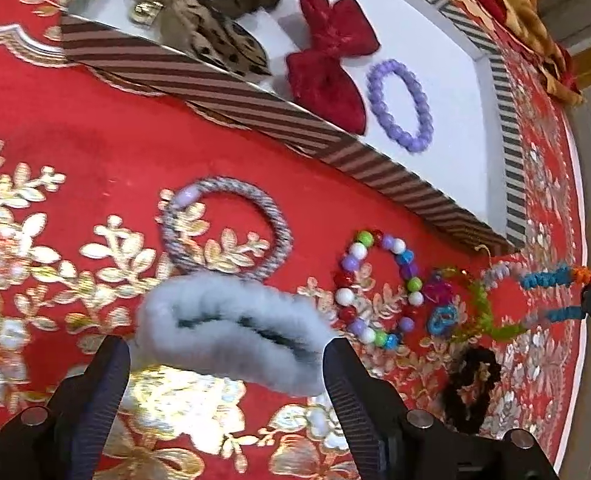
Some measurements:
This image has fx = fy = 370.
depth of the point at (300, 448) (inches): 7.1
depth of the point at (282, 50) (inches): 8.4
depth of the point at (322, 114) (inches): 8.1
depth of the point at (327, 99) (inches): 8.0
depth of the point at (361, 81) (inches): 9.5
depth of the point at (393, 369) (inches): 8.6
